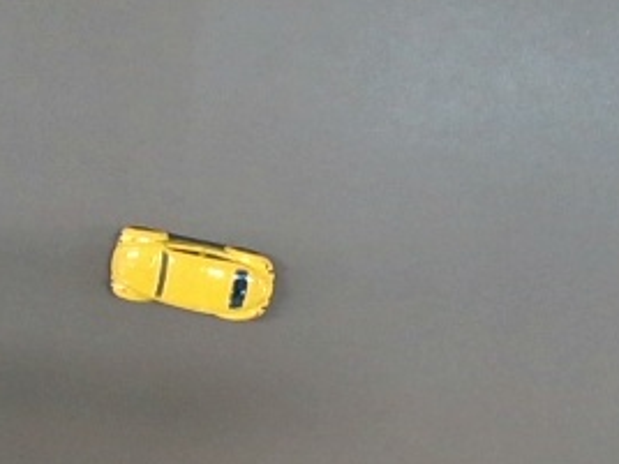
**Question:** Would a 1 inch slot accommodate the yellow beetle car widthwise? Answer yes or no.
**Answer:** no

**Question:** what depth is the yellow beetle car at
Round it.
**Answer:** 22 inches or so.

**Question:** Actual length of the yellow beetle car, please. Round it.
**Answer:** 4 inches, roughly.

